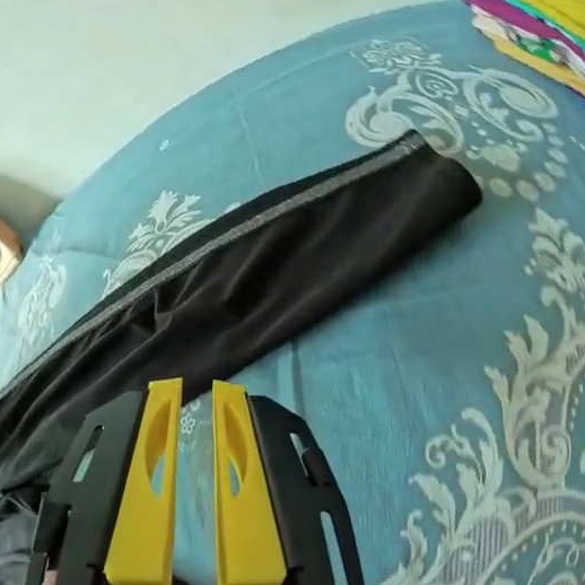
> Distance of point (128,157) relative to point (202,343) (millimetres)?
It's about 574 mm.
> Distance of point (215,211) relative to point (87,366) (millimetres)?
It's about 283 mm.
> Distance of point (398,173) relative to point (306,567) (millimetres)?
It's about 337 mm.
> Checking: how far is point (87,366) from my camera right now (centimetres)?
The depth is 37.7 cm.
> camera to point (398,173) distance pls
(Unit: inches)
12.5 in, roughly.
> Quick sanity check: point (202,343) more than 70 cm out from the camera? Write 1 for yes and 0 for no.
0
